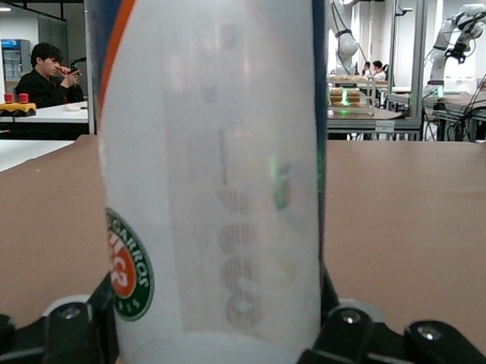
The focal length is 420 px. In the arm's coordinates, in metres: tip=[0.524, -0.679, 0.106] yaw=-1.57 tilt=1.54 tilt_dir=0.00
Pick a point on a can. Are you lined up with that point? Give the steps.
Can: pixel (211, 140)
Going straight down, the gripper lands: below the picture
Gap right in the picture ≈ 0.002 m
Gap up in the picture ≈ -0.061 m, after correcting for the viewing angle (in raw pixels, the point is above the landing spot)
Picture right, in the arm's axes = (cos(yaw), sin(yaw)) = (cos(-1.57), sin(-1.57)) = (0.001, -1.000)
Picture up, in the arm's axes = (-sin(yaw), cos(yaw)) = (1.000, 0.001)
Move = gap right × picture right + gap up × picture up = 0.002 × (0.001, -1.000) + (-0.061) × (1.000, 0.001) = (-0.061, -0.002) m
New position = tip + move = (0.524, -0.679) + (-0.061, -0.002) = (0.463, -0.681) m
Distance to move = √((-0.061)² + (-0.002)²) = 0.061 m
Lined up (within 0.02 m)? 0.061 ≥ 0.02, so no
